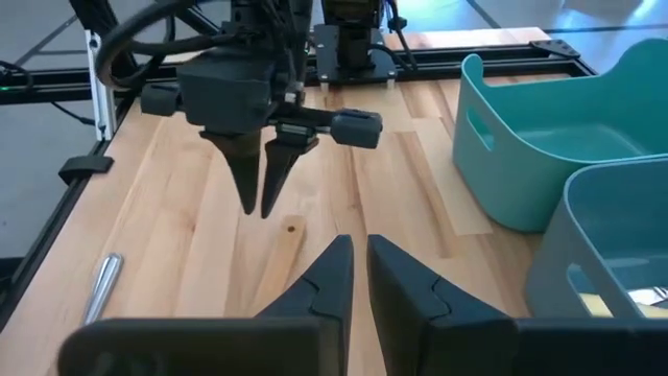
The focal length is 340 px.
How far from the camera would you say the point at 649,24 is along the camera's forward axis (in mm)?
2635

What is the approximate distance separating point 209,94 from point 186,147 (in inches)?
11.54

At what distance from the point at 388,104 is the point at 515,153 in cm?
25.9

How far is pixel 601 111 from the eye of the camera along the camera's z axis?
44.5cm

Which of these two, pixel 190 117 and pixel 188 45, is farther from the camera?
pixel 188 45

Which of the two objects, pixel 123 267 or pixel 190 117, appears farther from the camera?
pixel 123 267

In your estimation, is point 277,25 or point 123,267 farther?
point 123,267

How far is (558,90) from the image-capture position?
425mm

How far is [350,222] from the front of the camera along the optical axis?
37.0 centimetres

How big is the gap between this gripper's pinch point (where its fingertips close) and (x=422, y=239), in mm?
261

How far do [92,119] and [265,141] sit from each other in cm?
28.8

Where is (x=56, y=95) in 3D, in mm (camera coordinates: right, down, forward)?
(-438, -151, 535)

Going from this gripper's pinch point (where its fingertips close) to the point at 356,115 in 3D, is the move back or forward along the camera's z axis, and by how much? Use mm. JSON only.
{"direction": "forward", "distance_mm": 129}

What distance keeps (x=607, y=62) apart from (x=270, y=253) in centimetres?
291.5

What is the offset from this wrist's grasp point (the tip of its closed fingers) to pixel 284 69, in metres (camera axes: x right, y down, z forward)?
(-0.041, -0.097, 0.111)

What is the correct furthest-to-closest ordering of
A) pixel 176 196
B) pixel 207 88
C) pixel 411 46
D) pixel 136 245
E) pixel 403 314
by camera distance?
pixel 411 46 → pixel 176 196 → pixel 136 245 → pixel 207 88 → pixel 403 314

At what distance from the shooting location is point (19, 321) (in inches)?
11.95

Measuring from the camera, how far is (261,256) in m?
0.344

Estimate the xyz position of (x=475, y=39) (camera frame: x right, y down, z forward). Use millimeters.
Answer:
(280, -291, 650)

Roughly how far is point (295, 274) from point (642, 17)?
150.60 inches

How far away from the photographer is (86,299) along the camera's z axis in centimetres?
31.6

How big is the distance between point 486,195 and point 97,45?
1.796 feet

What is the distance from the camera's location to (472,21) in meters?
2.797

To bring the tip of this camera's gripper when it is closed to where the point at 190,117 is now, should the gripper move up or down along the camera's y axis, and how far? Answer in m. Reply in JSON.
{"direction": "up", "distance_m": 0.063}

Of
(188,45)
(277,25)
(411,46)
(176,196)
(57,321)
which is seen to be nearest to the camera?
(277,25)

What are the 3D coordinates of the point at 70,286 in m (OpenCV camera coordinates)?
(-0.252, 0.094, 0.325)

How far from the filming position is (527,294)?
0.305 m
